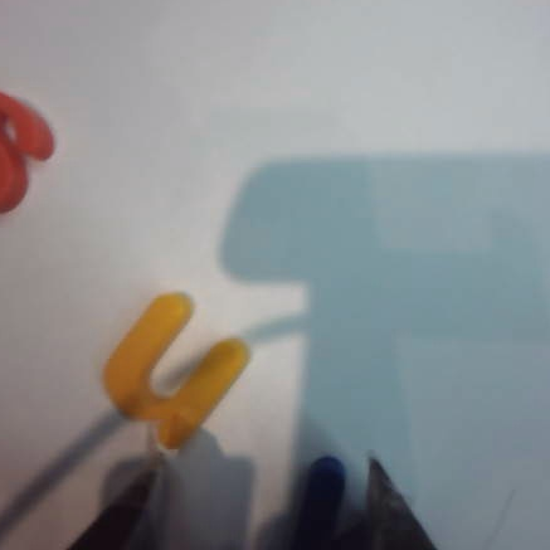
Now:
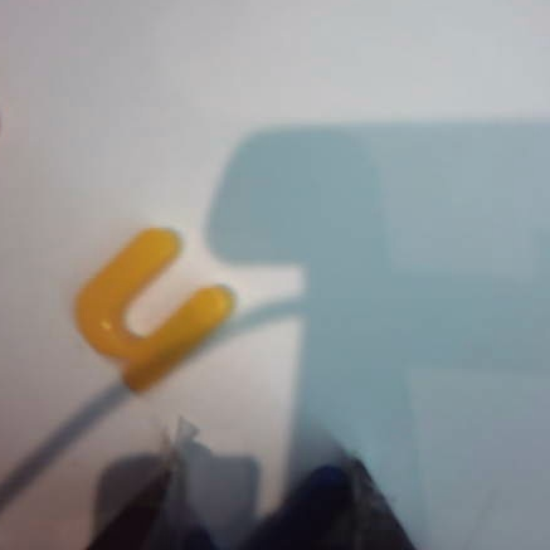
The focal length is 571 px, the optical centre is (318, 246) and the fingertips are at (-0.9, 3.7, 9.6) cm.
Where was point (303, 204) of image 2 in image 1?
[311, 227]
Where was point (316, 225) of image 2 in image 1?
[321, 247]
